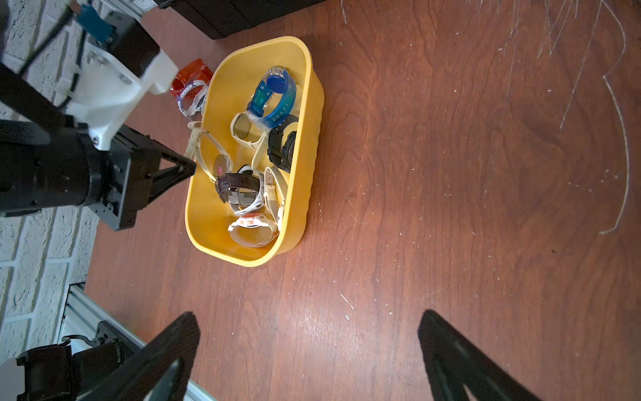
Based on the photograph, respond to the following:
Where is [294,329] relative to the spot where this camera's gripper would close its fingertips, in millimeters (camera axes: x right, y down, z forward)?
(-20, 97, 175)

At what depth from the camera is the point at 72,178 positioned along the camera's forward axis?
17.7 cm

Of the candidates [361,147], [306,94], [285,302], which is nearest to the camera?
[306,94]

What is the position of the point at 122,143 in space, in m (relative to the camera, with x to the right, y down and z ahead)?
(-0.164, -0.044, 0.195)

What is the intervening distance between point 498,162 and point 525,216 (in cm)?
4.7

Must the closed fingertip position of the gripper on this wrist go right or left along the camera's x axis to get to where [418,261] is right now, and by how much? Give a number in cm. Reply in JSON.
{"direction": "right", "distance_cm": 10.4}

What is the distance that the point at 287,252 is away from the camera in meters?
0.289

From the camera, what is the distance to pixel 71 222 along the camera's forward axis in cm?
57.5

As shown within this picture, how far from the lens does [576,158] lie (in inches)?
6.97

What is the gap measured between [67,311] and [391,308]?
31.59 inches

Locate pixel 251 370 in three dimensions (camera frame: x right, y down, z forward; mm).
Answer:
(-78, 209, 292)

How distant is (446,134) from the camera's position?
0.725 ft

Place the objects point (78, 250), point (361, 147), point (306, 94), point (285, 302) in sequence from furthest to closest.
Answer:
point (78, 250) → point (285, 302) → point (361, 147) → point (306, 94)

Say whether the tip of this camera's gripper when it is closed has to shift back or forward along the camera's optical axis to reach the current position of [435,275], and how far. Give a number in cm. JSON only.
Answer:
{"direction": "forward", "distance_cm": 11.5}

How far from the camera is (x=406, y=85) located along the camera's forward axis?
0.245m

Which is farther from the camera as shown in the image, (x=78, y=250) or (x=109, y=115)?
(x=78, y=250)

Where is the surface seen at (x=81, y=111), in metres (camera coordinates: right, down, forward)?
(-0.184, -0.065, 0.180)

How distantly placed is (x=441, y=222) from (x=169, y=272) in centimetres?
43.4

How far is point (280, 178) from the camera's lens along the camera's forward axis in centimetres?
30.0

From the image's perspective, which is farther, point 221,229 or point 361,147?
point 221,229

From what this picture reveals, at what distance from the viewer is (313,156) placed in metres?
0.275

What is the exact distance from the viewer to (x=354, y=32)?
11.19 inches

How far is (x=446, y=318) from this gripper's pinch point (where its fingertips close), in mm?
169

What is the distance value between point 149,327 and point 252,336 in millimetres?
246

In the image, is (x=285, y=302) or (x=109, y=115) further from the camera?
(x=285, y=302)

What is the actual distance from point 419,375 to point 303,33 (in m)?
0.404

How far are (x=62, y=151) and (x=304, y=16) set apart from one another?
31.8cm
